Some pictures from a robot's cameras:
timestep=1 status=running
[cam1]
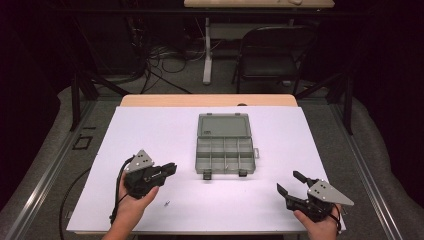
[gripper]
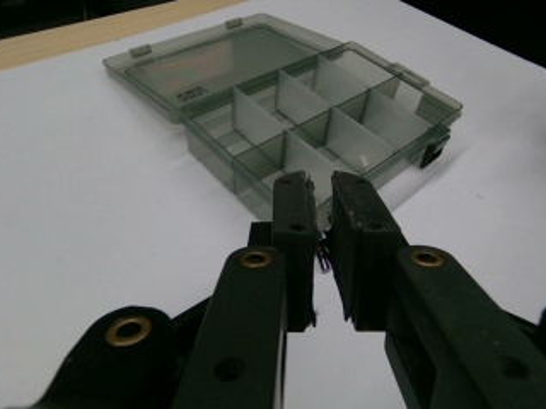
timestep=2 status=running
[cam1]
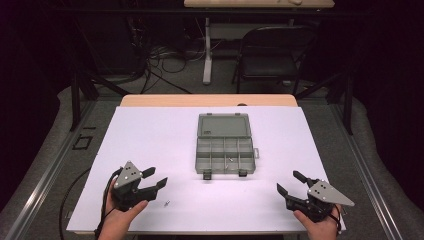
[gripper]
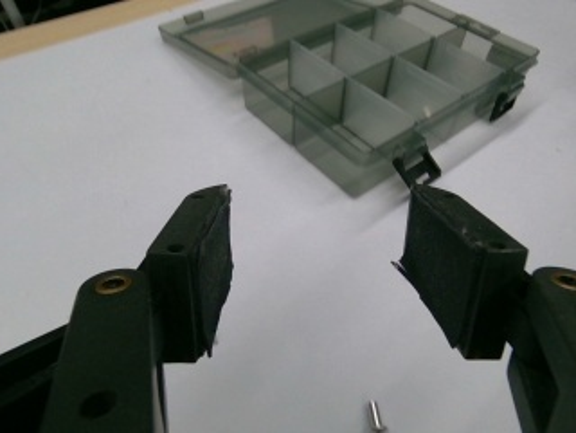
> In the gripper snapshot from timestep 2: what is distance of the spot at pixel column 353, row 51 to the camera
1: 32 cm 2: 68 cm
1
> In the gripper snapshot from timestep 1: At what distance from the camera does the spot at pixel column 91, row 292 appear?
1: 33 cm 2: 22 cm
2
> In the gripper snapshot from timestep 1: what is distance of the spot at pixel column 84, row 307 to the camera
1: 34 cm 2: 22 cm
2
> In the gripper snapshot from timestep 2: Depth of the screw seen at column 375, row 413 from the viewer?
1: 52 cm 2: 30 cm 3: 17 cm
3
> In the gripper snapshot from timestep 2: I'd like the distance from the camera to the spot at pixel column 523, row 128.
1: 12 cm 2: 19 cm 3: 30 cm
3
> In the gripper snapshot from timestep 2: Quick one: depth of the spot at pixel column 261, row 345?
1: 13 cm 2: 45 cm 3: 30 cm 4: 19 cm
4
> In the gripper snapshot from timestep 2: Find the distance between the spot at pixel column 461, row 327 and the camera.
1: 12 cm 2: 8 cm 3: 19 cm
2
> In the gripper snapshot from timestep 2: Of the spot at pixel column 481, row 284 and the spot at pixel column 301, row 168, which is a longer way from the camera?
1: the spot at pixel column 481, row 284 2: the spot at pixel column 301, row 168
2
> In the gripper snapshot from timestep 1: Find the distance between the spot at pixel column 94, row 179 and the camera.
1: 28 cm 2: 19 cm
1
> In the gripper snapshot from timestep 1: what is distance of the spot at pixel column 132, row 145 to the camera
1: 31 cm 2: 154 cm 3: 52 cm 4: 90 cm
1
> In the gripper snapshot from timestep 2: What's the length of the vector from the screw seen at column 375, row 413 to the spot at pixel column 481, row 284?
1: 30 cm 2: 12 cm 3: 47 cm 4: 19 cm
2
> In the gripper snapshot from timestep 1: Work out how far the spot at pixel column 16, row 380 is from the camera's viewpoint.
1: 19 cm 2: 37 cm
1
